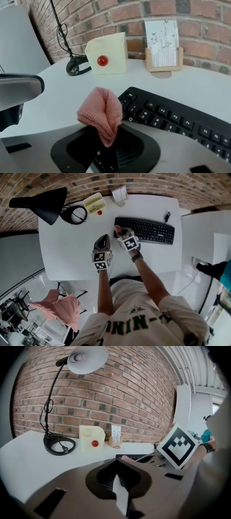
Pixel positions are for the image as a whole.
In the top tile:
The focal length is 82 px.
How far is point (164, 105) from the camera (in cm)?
10.4
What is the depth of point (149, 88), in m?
0.171
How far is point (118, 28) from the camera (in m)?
0.276
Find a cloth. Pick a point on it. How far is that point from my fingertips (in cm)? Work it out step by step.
Where the fingertips would meet: at (102, 118), depth ≈ 10.7 cm
Cloth: at (100, 111), depth ≈ 7.3 cm
Ahead = object depth − fingertip depth = 7.3 − 10.7 = -3.4 cm
Right of the fingertips ≈ 0.0 cm
Down from the fingertips ≈ -2.4 cm
Straight-line distance = √(ahead² + right² + down²) = √((-3.4)² + 0.0² + (-2.4)²) = 4.2 cm
